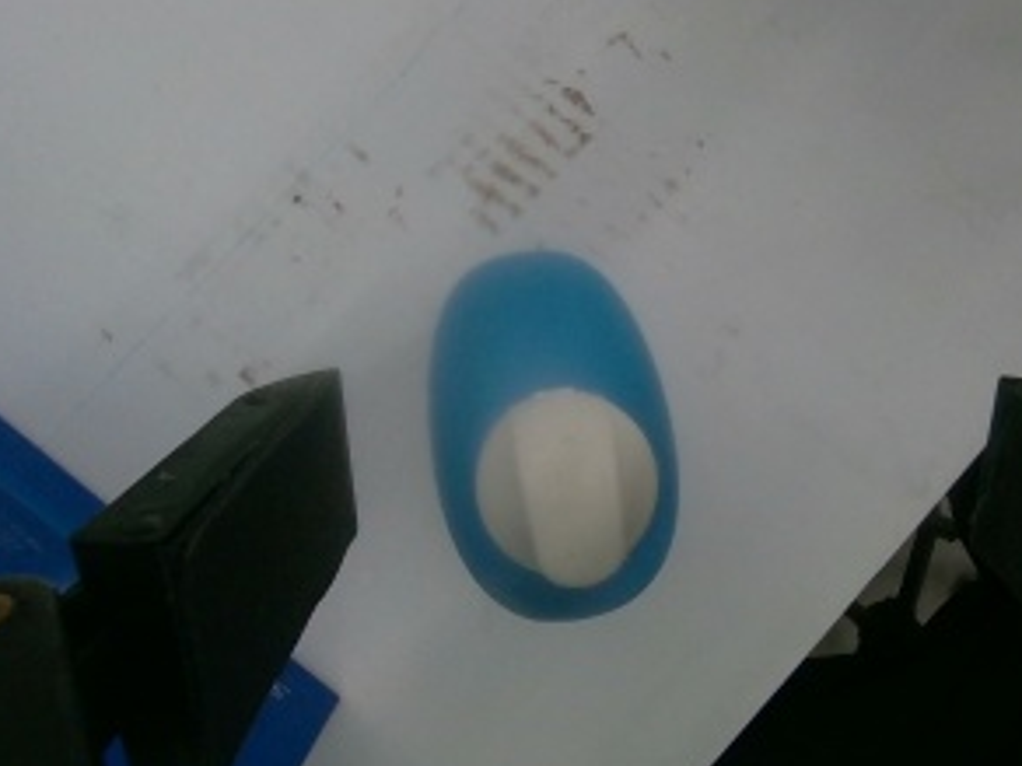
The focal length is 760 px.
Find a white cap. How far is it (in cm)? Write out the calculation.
Location: (565, 470)
Endpoints: (487, 438), (645, 529)
Size in pixels = √((645 − 487)² + (529 − 438)²) = 182 px
Real size ≈ 3.3 cm
Distance from the camera = focal length × real size ÷ size in pixels = 760 × 3.3 ÷ 182 = 13.8 cm
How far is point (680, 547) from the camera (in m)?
0.329
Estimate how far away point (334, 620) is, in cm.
31.3
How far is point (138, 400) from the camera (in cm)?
30.7
